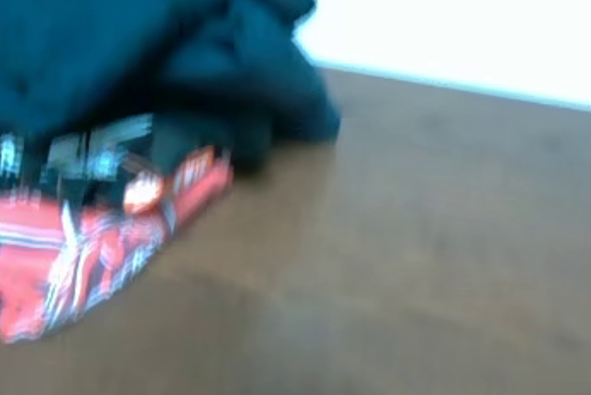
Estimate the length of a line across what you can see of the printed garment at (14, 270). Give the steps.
True size ≈ 8.4 cm
Edges: (14, 341), (15, 192)
Apparent size = √((15 - 14)² + (341 - 192)²) = 149 px
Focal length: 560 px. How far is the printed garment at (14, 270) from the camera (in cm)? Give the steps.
Depth = focal length · true size / apparent size = 560 · 8.4 / 149 = 31.6 cm
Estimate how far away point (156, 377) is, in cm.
28.3
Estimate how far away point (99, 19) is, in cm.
26.0
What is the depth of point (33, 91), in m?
0.259
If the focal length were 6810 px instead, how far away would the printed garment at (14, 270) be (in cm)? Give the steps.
Depth = focal length · true size / apparent size = 6810 · 8.4 / 149 = 383.9 cm
